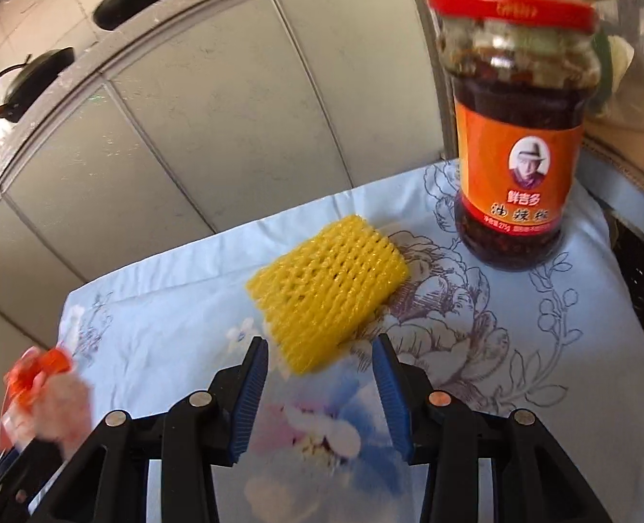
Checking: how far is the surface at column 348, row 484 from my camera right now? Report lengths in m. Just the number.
0.105
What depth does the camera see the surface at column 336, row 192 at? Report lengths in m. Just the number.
0.841
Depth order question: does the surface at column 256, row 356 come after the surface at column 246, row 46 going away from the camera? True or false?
false
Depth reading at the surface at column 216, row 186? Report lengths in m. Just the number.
0.679
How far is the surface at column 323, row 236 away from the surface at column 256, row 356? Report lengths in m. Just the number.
0.080
